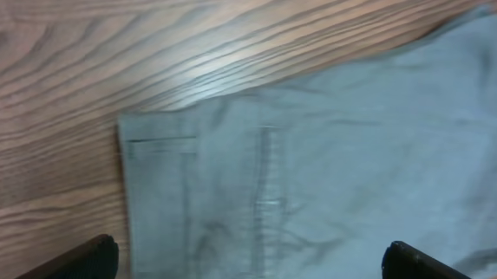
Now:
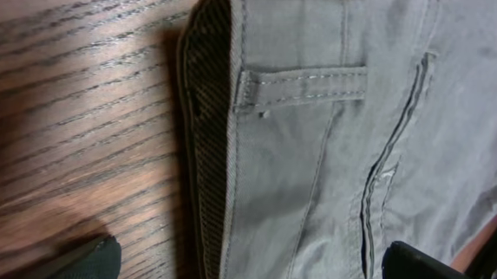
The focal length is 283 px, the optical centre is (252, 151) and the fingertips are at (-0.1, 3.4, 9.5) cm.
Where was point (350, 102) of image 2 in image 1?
[190, 154]
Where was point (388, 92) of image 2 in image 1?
[225, 149]
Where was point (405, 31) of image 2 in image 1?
[228, 119]
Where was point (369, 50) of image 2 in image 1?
[199, 131]
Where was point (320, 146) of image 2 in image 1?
[178, 175]
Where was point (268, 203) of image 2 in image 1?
[154, 202]
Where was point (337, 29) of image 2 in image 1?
[173, 124]
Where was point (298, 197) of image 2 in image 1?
[172, 202]
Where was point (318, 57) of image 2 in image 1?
[162, 135]
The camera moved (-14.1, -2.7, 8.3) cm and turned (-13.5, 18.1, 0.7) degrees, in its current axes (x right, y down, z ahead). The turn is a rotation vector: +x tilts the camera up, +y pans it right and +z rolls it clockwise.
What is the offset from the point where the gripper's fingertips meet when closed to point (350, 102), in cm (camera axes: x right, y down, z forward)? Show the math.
In image 1: (190, 154)
Lens distortion: small
With the camera's turn undone = (190, 154) rotated by (13.5, -18.1, -0.7) degrees = (81, 83)
Disparity in x = 81 - 350 = -269 px
Pixels from centre = 81 - 252 = -171 px
Depth = (focal length * move right - pixels from centre * move ahead) / disparity = (283 * (-14.1) - (-171) * 8.3) / (-269) = (-3990.3 - (-1419.3)) / (-269) = -2571 / (-269) = 9.6 cm
Right of the camera = (x - centre x) * depth / focal length = (350 - 252) * 9.6 / 283 = 3.3 cm
Down from the camera = (y - centre y) * depth / focal length = (102 - 151) * 9.6 / 283 = -1.7 cm
From the fingertips = (right, down, depth) - fingertips = (3.3, -1.7, 9.6) - (-0.1, 3.4, 9.5) = (3.4, -5.1, 0.1) cm
Between the fingers? no
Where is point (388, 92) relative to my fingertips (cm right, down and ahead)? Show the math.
In image 1: (225, 149)
Lens distortion: small
With the camera's turn undone = (225, 149) rotated by (13.5, -18.1, -0.7) degrees = (125, 78)
Disparity in x = 125 - 388 = -263 px
Pixels from centre = 125 - 252 = -127 px
Depth = (focal length * move right - pixels from centre * move ahead) / disparity = (283 * (-14.1) - (-127) * 8.3) / (-263) = (-3990.3 - (-1054.1)) / (-263) = -2936.2 / (-263) = 11.2 cm
Right of the camera = (x - centre x) * depth / focal length = (388 - 252) * 11.2 / 283 = 5.4 cm
Down from the camera = (y - centre y) * depth / focal length = (92 - 151) * 11.2 / 283 = -2.3 cm
From the fingertips = (right, down, depth) - fingertips = (5.4, -2.3, 11.2) - (-0.1, 3.4, 9.5) = (5.5, -5.7, 1.7) cm
Between the fingers? no
